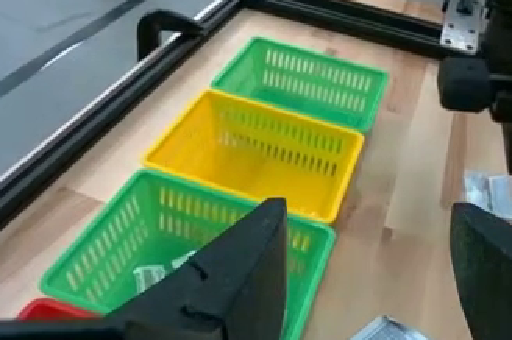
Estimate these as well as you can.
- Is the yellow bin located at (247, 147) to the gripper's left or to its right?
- left
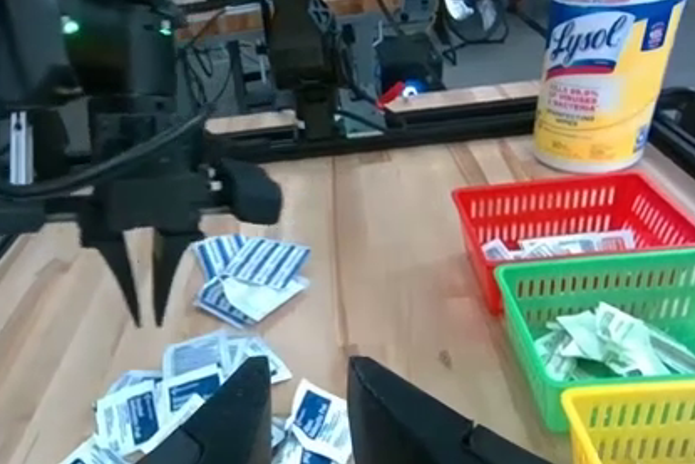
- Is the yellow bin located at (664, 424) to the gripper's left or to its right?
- right
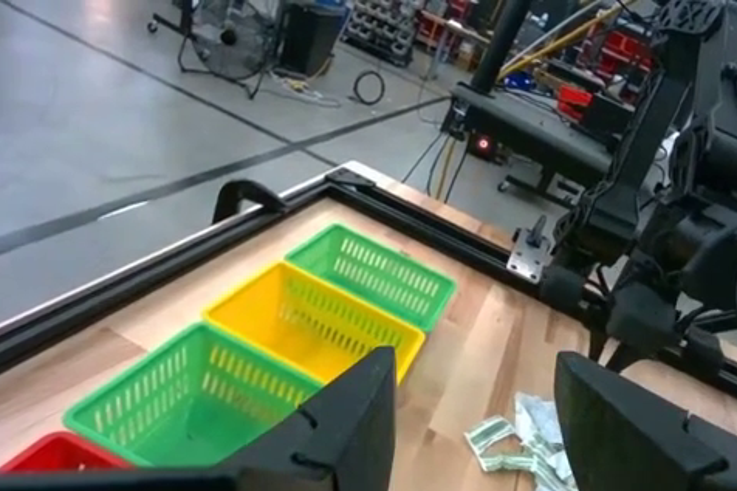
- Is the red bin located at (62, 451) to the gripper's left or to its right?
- left
